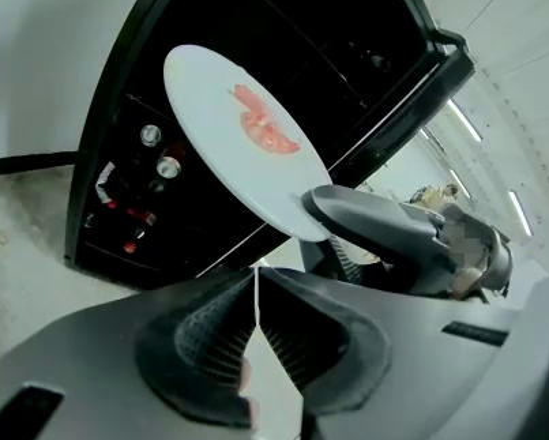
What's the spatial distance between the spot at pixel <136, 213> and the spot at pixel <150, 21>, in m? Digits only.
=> 0.50
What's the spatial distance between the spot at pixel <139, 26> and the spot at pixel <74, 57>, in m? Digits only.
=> 0.50
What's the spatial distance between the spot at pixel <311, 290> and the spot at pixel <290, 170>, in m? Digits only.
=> 0.07
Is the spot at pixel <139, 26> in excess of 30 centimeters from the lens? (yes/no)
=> no
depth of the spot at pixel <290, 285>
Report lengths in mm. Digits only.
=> 93
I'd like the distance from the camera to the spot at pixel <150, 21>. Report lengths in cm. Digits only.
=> 13
